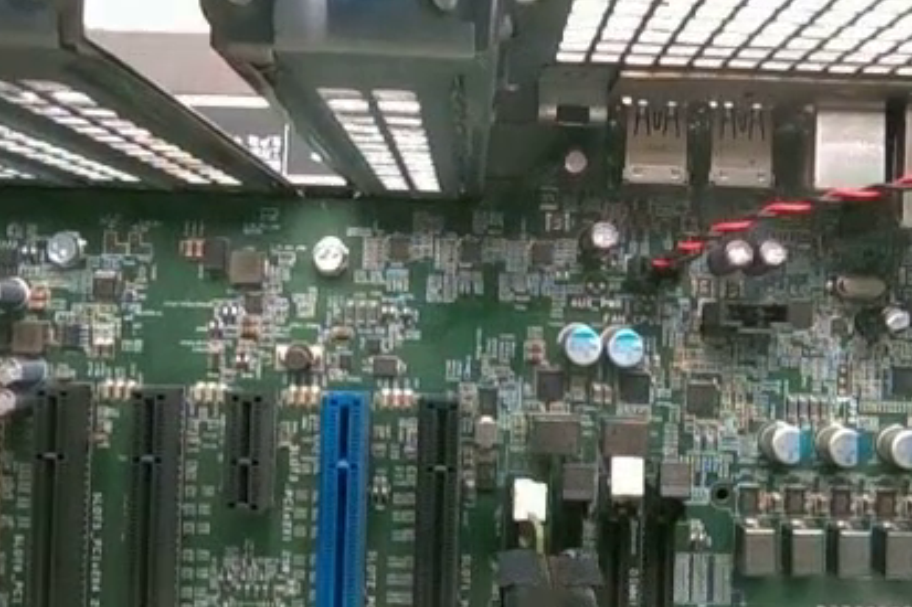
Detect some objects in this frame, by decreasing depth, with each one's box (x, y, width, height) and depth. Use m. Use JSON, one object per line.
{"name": "cylindrical capacitor", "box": [815, 424, 44, 44], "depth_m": 0.187}
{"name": "cylindrical capacitor", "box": [757, 422, 47, 44], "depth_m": 0.186}
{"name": "cylindrical capacitor", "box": [603, 327, 44, 44], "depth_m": 0.186}
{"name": "cylindrical capacitor", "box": [559, 322, 44, 44], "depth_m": 0.186}

